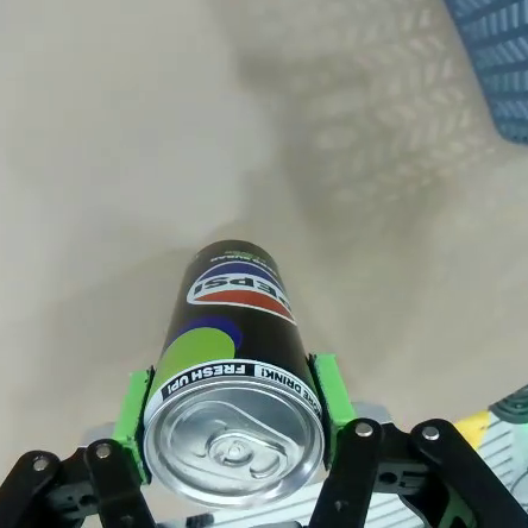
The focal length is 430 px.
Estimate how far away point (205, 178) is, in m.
0.255
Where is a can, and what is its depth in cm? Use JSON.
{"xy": [232, 412], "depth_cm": 11.2}
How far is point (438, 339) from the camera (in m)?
0.276
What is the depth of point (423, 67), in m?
0.228
